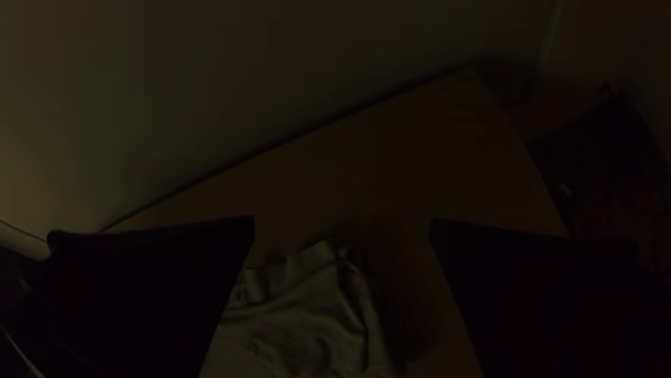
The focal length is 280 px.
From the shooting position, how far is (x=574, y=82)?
62.3 cm

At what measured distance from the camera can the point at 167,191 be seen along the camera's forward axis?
583 mm

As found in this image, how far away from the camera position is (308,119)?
49.8 cm

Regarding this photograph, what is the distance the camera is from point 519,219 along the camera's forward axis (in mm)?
330

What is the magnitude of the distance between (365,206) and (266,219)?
0.551 ft

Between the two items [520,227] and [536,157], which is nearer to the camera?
[520,227]

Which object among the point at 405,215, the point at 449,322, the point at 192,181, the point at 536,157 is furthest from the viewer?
the point at 536,157

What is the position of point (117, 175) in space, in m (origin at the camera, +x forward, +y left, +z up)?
(0.469, 0.472, 0.012)

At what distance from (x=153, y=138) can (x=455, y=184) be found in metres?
0.506

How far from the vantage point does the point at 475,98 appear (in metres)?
0.403

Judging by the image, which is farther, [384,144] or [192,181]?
[192,181]

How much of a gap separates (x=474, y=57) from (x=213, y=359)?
76.1 centimetres

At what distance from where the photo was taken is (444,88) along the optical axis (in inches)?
16.83

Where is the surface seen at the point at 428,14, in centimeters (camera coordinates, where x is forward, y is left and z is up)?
(34.4, -14.1, 26.0)

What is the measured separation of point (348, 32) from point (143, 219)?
24.94 inches

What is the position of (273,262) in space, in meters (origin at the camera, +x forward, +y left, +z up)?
(0.434, 0.099, -0.119)

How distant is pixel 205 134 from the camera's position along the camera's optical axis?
45.5 cm

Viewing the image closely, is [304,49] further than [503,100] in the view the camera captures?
No

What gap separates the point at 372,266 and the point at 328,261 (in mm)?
62

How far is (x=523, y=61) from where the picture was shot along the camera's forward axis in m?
0.498

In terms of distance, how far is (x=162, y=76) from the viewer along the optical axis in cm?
31.7

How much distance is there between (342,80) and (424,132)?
0.520 ft

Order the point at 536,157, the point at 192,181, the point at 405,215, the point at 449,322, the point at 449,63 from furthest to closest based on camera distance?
the point at 536,157
the point at 192,181
the point at 449,63
the point at 405,215
the point at 449,322
